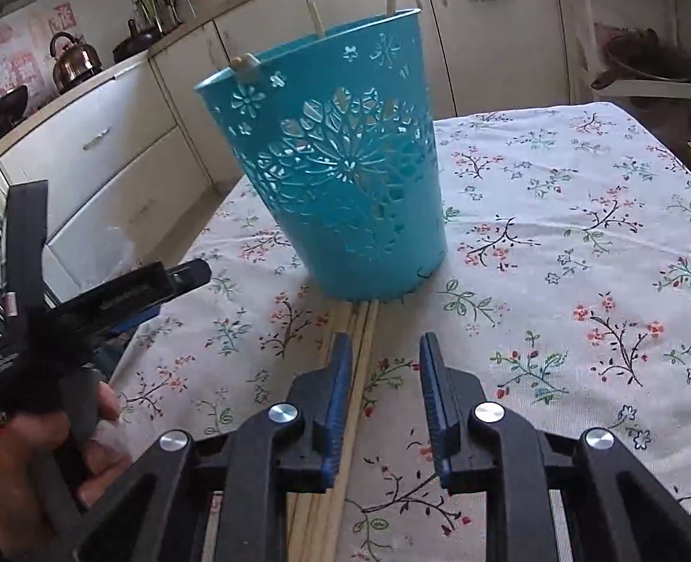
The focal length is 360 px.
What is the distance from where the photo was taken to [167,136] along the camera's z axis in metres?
1.284

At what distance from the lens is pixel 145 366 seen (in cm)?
25.3

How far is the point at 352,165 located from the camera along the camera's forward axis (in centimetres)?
16.1

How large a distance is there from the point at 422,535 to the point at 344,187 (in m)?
0.161

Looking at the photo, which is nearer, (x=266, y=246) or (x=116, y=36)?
(x=266, y=246)

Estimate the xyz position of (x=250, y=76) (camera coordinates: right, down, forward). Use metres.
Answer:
(-0.041, -0.081, 0.126)

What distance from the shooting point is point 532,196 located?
0.250 meters

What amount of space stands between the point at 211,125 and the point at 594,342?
58.90 inches

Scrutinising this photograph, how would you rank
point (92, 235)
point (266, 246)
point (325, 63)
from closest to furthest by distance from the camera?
point (325, 63), point (266, 246), point (92, 235)

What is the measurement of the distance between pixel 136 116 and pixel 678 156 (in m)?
1.821

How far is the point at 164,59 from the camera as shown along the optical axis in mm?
1114

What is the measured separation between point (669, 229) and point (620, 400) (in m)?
0.139

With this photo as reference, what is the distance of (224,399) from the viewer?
0.688ft

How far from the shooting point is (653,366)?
124 millimetres

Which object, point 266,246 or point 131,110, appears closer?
point 266,246

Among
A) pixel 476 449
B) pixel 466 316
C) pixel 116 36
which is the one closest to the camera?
pixel 476 449

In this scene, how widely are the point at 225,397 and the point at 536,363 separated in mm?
181

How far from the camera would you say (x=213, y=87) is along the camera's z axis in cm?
13.7

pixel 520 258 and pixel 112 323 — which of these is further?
pixel 520 258

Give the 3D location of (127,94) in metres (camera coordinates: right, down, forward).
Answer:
(-0.867, -0.685, 1.067)

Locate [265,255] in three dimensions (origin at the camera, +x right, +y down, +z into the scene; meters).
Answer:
(-0.070, -0.022, 0.309)

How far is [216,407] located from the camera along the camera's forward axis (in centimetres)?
20.6

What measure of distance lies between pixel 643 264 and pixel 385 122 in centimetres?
17.7
